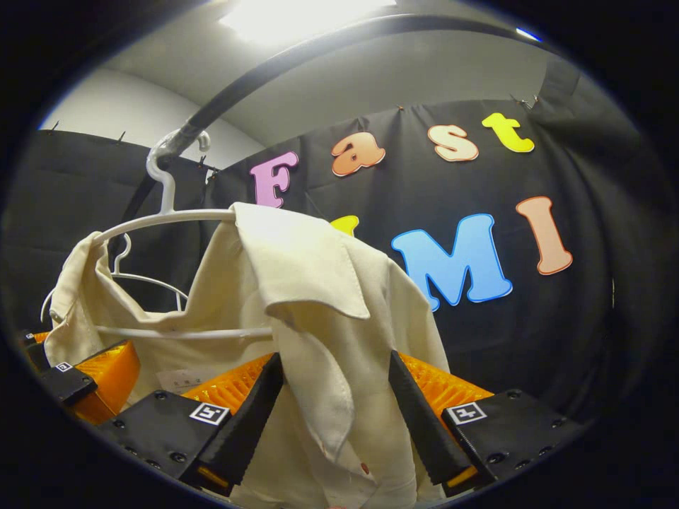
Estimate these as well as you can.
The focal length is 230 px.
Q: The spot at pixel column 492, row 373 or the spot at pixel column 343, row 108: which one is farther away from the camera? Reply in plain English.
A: The spot at pixel column 343, row 108 sits farther back.
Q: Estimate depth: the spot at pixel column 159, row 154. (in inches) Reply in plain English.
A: About 4.9 in.
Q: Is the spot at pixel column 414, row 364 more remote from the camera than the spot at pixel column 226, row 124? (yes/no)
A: No.
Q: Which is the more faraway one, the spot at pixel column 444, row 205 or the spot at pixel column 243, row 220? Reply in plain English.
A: Farther: the spot at pixel column 444, row 205
